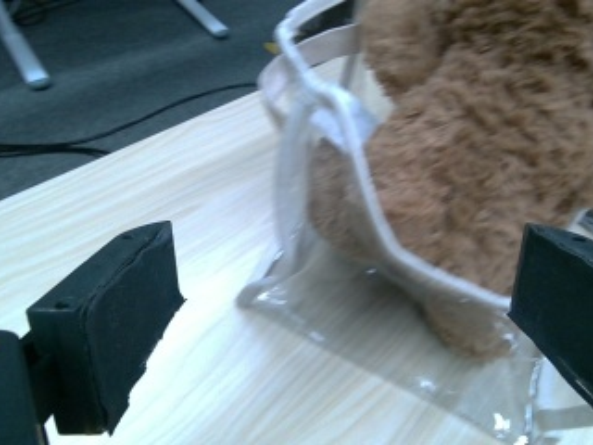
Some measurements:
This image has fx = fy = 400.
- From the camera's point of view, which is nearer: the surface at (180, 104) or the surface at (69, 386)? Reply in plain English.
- The surface at (69, 386) sits closer.
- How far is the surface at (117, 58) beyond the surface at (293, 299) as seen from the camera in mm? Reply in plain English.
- I'd say 1293 mm.
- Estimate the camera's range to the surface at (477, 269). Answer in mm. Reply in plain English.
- 265 mm, roughly.
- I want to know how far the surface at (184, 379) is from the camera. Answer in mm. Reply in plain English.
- Approximately 295 mm.
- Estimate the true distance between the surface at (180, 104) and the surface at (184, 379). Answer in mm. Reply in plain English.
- Around 1359 mm, point to point.
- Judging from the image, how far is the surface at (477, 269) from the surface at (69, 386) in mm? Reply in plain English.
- roughly 255 mm
